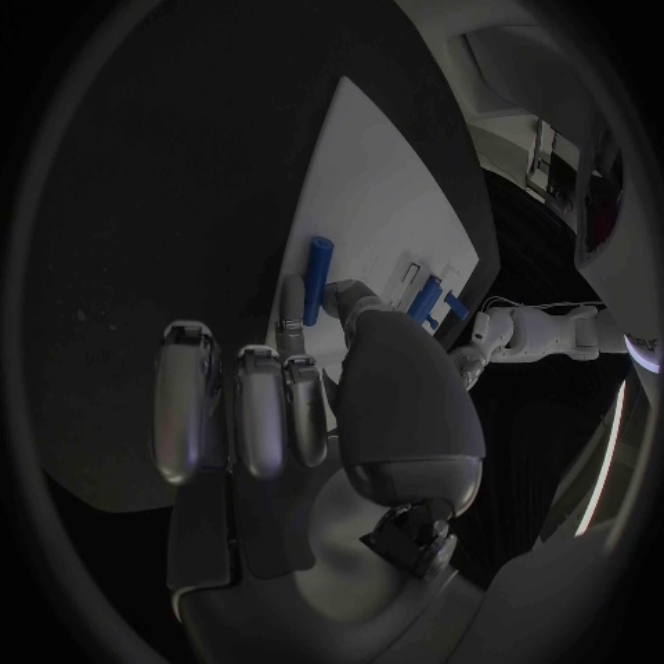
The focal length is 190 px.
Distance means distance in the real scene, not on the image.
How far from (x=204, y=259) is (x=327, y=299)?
0.259ft

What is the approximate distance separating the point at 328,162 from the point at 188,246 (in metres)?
0.085

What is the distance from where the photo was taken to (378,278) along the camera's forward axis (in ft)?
0.559

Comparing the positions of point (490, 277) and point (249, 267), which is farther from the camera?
point (490, 277)

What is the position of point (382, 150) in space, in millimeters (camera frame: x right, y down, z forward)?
(37, -97, 99)

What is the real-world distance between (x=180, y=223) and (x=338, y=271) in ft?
0.356

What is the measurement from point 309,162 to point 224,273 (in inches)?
2.75

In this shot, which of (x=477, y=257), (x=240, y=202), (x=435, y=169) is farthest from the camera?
(x=477, y=257)

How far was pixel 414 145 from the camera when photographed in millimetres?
107

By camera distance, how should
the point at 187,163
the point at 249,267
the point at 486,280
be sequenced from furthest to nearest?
the point at 486,280 > the point at 249,267 > the point at 187,163

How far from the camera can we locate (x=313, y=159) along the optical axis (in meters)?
0.086

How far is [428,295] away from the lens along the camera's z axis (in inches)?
7.27

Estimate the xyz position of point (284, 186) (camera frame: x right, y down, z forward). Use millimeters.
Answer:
(-23, -63, 88)

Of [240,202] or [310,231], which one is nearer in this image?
[240,202]

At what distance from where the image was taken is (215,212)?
7.7cm

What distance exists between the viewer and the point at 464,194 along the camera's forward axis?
168 mm

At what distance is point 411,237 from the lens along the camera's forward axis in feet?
0.528

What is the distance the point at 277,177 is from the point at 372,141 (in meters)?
0.064

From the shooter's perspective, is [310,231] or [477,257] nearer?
[310,231]

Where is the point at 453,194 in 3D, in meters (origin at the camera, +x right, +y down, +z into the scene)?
(0.140, -0.122, 0.158)

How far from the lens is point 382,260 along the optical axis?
15.9 cm

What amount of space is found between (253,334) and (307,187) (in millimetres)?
90

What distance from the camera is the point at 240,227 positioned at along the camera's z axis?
0.089 meters
